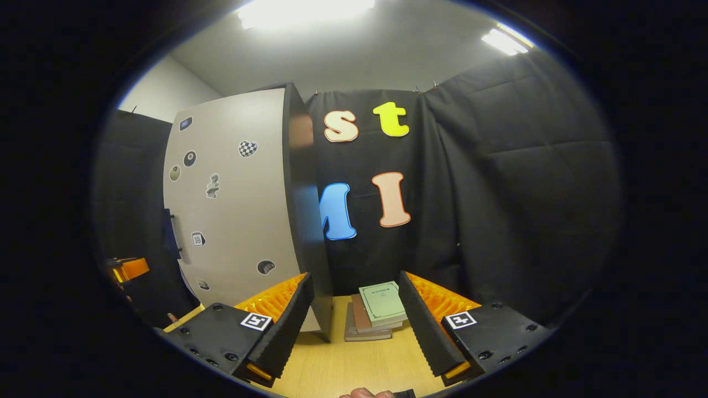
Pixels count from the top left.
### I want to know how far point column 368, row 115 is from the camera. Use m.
0.866 m, roughly.

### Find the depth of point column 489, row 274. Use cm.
Looks like 50.2 cm.

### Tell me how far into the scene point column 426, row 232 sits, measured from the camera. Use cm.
80.7 cm from the camera.

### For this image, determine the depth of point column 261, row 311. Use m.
0.076 m, roughly.

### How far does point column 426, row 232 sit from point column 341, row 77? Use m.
1.224 m or so.

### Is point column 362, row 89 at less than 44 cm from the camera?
no

